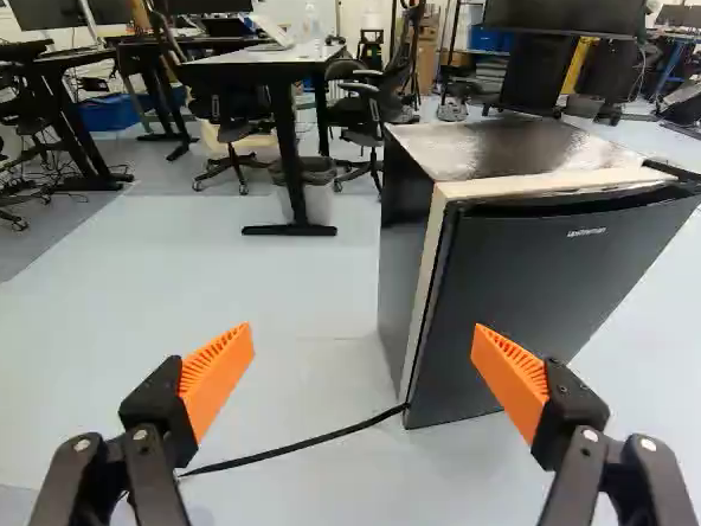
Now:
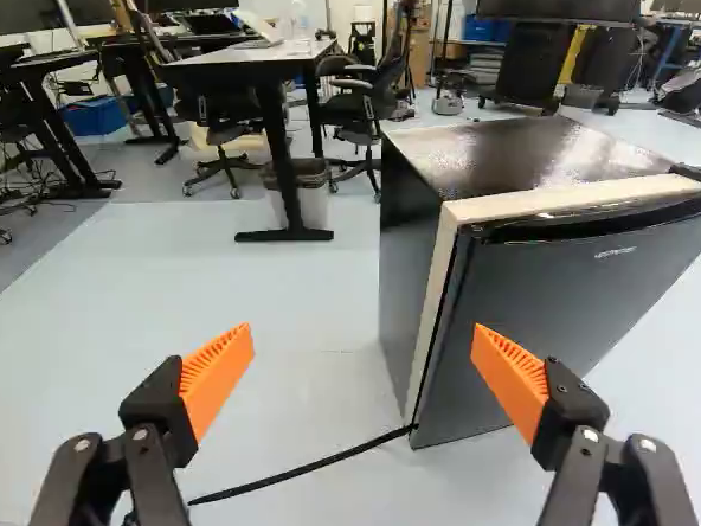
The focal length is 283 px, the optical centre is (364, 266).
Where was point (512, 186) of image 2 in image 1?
[498, 172]
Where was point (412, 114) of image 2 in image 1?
[417, 119]
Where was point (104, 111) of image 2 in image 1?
[119, 108]
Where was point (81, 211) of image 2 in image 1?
[94, 202]
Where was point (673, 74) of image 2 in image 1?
[675, 87]
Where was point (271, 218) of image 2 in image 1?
[278, 213]
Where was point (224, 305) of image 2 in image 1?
[230, 293]
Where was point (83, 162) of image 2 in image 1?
[97, 156]
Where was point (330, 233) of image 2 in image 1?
[334, 230]
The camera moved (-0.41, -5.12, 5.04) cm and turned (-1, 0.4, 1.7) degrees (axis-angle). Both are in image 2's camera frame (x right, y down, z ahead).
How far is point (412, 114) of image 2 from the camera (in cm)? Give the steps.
Match in image 1: (417, 119)
Lens distortion: small
With the camera's turn undone = (417, 119) rotated by (1, -0.4, -1.7) degrees = (411, 111)
Shift in y = 111 - 114 = -3 px, too small to triangulate
Estimated depth ≈ 339.3 cm
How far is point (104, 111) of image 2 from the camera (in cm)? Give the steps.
Match in image 1: (119, 108)
Lens distortion: small
With the camera's turn undone = (119, 108) rotated by (1, -0.4, -1.7) degrees = (108, 108)
Shift in x = 108 - 104 = 4 px, too small to triangulate
Estimated depth ≈ 338.1 cm
